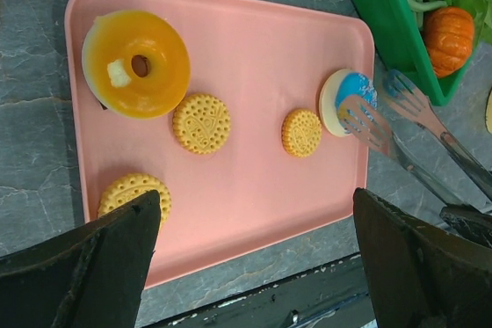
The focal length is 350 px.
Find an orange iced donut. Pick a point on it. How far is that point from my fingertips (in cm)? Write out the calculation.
Where the fingertips would meet: pixel (255, 198), depth ≈ 14.9 cm
Orange iced donut: pixel (136, 65), depth ≈ 21.8 cm
Forward = object depth - fingertip depth = 21.8 - 14.9 = 6.9 cm
Right of the fingertips ≈ -7.6 cm
Down from the fingertips ≈ -7.5 cm
Straight-line distance = √(forward² + right² + down²) = √(6.9² + (-7.6)² + (-7.5)²) = 12.7 cm
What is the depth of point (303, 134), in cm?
33.5
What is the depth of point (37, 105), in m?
0.21
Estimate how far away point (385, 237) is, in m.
0.11
